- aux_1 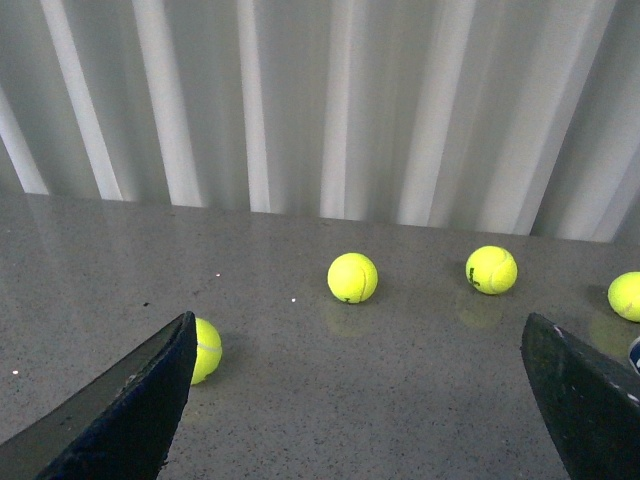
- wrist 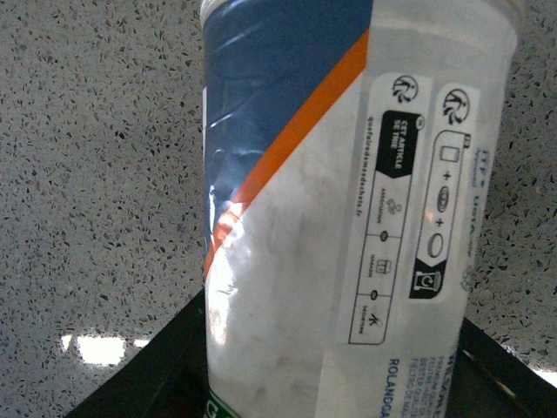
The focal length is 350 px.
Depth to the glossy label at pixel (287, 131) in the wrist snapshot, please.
Around 62 mm.
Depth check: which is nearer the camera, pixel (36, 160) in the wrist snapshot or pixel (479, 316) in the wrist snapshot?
Pixel (479, 316) in the wrist snapshot.
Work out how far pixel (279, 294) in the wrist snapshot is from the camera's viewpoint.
Around 64 mm.
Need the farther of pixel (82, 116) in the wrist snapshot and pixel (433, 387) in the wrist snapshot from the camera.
Pixel (82, 116) in the wrist snapshot.
